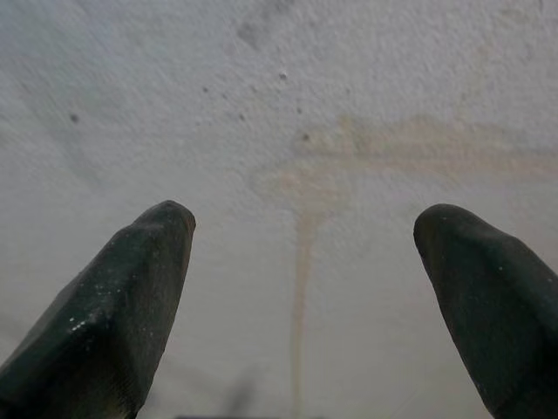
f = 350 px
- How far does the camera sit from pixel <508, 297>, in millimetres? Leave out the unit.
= 64
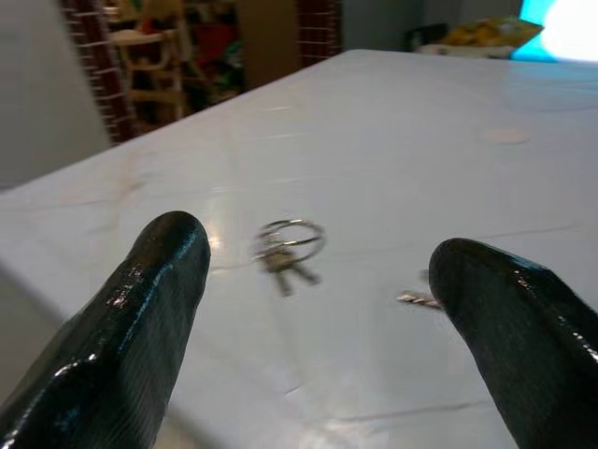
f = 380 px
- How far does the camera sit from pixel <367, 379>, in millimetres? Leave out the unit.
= 180
